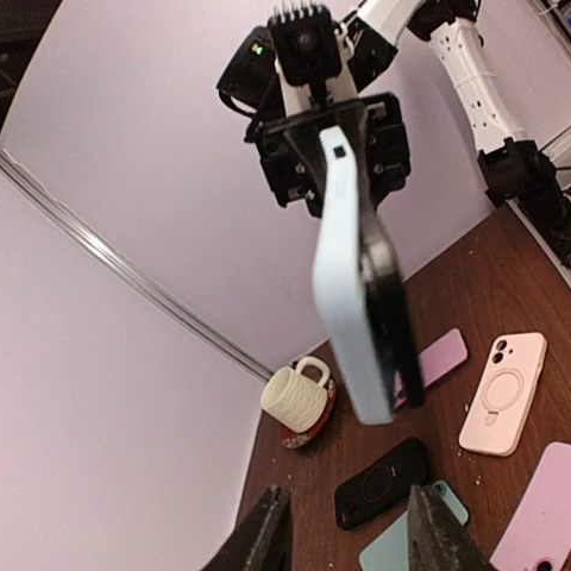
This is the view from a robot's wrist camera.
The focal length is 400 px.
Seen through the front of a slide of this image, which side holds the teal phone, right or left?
Right.
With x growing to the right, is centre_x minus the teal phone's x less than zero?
Yes.
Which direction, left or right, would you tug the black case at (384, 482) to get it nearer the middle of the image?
Left.
